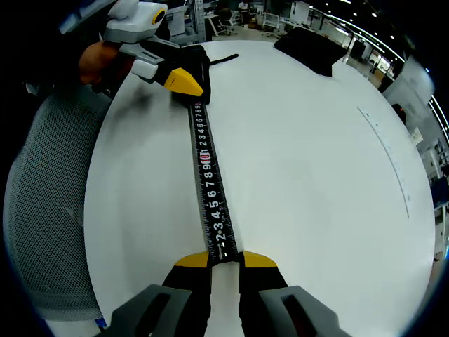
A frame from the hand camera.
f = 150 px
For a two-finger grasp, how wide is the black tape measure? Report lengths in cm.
2.3 cm
